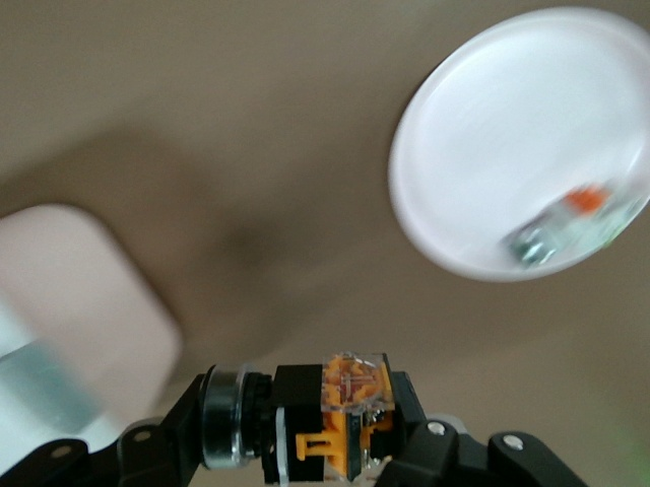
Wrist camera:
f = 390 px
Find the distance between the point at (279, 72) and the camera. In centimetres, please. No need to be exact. Approximately 28 centimetres
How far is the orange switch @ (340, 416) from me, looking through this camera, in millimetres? Approximately 120 millimetres
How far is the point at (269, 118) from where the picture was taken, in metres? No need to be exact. Approximately 0.29 metres
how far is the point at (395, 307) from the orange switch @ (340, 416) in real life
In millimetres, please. Approximately 248 millimetres
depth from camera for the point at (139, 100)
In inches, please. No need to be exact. Approximately 12 inches
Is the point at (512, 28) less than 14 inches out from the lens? Yes
